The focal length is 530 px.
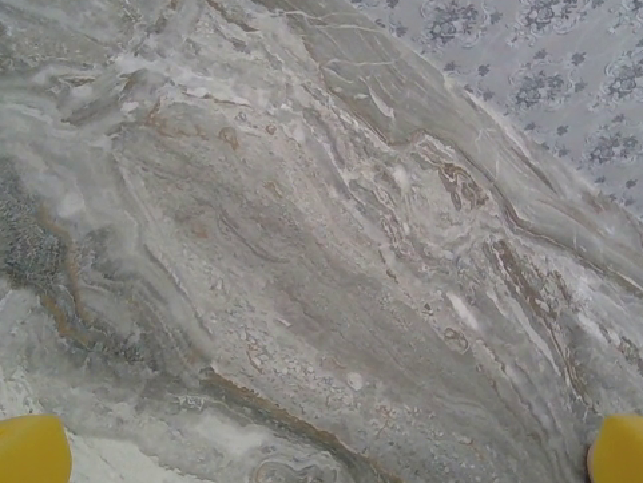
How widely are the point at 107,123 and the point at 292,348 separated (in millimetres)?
161

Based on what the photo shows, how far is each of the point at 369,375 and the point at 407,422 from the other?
0.035 m

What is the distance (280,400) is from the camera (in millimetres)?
270

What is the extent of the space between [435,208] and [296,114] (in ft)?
0.427

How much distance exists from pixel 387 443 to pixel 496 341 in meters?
0.132

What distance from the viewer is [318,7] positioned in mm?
452

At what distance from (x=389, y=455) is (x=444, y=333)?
0.098m

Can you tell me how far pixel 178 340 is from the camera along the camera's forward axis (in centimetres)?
25.7

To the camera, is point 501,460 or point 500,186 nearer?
point 501,460

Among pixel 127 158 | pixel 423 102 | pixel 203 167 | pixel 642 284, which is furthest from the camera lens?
pixel 642 284

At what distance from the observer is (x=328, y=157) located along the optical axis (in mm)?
372

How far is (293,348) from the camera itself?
0.288m

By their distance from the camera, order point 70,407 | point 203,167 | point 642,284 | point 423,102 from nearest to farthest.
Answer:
point 70,407 → point 203,167 → point 423,102 → point 642,284

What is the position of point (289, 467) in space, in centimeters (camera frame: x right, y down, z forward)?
(-1.6, 11.2, 25.7)

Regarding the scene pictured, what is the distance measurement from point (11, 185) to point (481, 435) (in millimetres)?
303

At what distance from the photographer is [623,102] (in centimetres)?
52.7

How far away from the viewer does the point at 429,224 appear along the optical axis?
0.399m

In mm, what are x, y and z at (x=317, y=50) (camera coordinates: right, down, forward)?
(-3, -154, 424)

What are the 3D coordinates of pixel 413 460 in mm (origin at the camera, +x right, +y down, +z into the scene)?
(53, 125, 296)

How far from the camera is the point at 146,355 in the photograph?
24.5cm

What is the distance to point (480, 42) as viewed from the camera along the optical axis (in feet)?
1.668

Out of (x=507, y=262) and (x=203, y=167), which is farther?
(x=507, y=262)

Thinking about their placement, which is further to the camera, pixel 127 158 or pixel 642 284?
pixel 642 284
